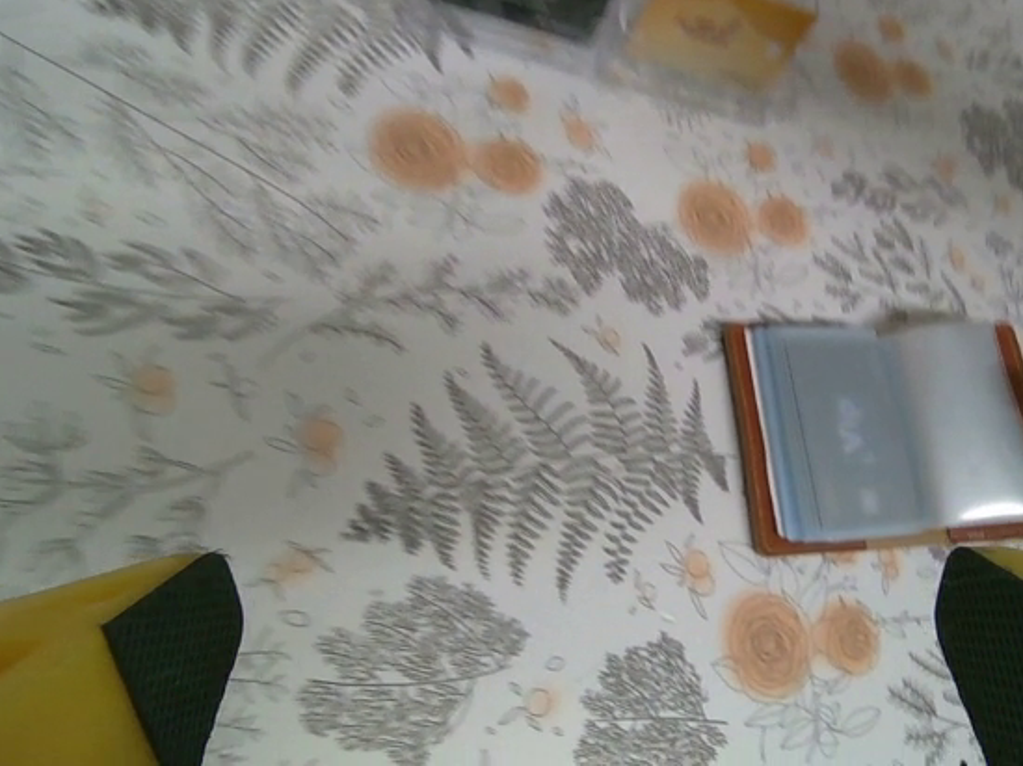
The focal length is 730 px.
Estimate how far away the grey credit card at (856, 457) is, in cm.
32.9
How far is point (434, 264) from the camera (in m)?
0.297
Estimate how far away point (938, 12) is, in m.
0.501
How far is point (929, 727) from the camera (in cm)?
30.1
